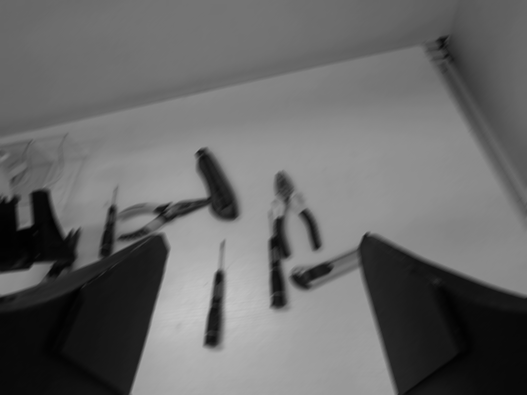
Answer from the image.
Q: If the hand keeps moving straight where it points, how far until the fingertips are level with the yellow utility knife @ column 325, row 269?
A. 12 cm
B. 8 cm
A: A
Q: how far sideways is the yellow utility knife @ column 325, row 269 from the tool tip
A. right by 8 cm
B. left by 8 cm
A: A
